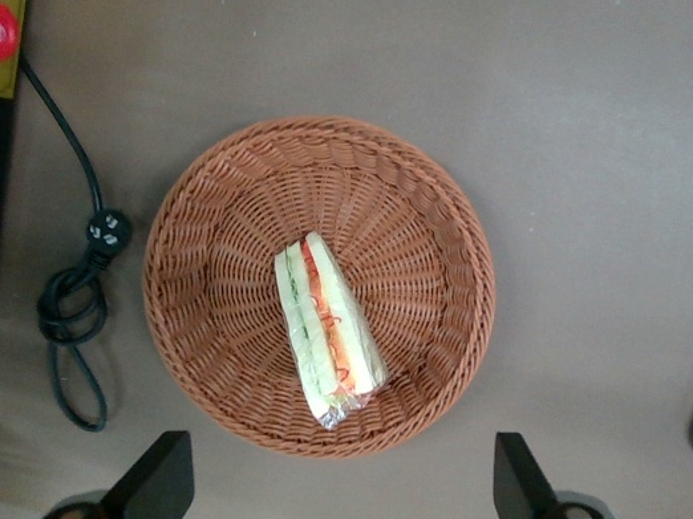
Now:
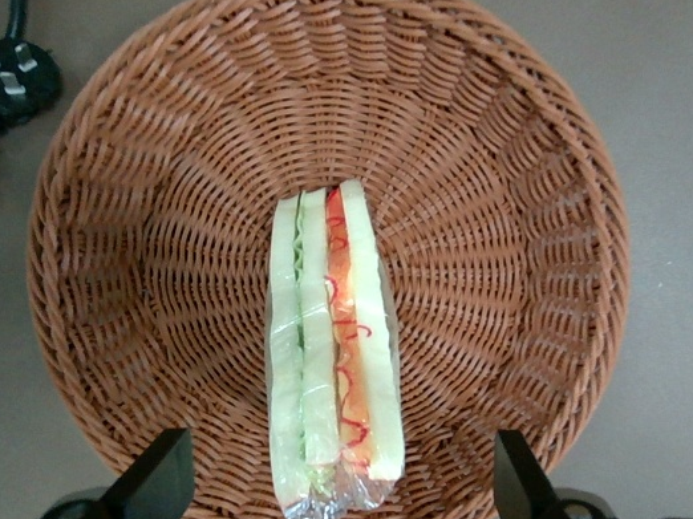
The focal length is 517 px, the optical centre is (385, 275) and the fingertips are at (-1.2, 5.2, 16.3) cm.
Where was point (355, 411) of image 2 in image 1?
[341, 362]
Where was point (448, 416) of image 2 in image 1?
[419, 350]
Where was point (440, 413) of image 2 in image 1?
[414, 350]
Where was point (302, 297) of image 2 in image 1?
[301, 311]
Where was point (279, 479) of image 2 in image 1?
[312, 405]
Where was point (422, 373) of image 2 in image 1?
[394, 328]
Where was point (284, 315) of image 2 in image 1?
[294, 323]
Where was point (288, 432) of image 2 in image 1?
[310, 382]
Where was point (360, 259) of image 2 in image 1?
[326, 280]
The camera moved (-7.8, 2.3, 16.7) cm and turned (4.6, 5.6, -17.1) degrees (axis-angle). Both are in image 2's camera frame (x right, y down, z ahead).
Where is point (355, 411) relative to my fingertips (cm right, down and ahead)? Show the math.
In image 1: (341, 362)
Lens distortion: small
Corrected for the turn = (341, 362) rotated by (-4.6, -5.6, 17.1) degrees = (258, 381)
Parallax in x = 258 - 355 = -97 px
Pixels from centre = 258 - 385 = -127 px
Depth = (focal length * move right - pixels from centre * move ahead) / parallax = (517 * (-7.8) - (-127) * 16.7) / (-97) = (-4032.6 - (-2120.9)) / (-97) = -1911.7 / (-97) = 19.7 cm
Right of the camera = (x - centre x) * depth / focal length = (355 - 385) * 19.7 / 517 = -1.1 cm
Down from the camera = (y - centre y) * depth / focal length = (411 - 275) * 19.7 / 517 = 5.2 cm
From the fingertips = (right, down, depth) - fingertips = (-1.1, 5.2, 19.7) - (-1.2, 5.2, 16.3) = (0.1, 0.0, 3.4) cm
Between the fingers? no
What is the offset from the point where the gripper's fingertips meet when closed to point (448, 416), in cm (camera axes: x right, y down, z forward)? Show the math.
In image 1: (419, 350)
Lens distortion: small
Corrected for the turn = (419, 350) rotated by (-4.6, -5.6, 17.1) degrees = (339, 392)
Parallax in x = 339 - 448 = -109 px
Pixels from centre = 339 - 385 = -46 px
Depth = (focal length * move right - pixels from centre * move ahead) / parallax = (517 * (-7.8) - (-46) * 16.7) / (-109) = (-4032.6 - (-768.2)) / (-109) = -3264.4 / (-109) = 29.9 cm
Right of the camera = (x - centre x) * depth / focal length = (448 - 385) * 29.9 / 517 = 3.6 cm
Down from the camera = (y - centre y) * depth / focal length = (416 - 275) * 29.9 / 517 = 8.2 cm
From the fingertips = (right, down, depth) - fingertips = (3.6, 8.2, 29.9) - (-1.2, 5.2, 16.3) = (4.8, 3.0, 13.6) cm
Between the fingers? no
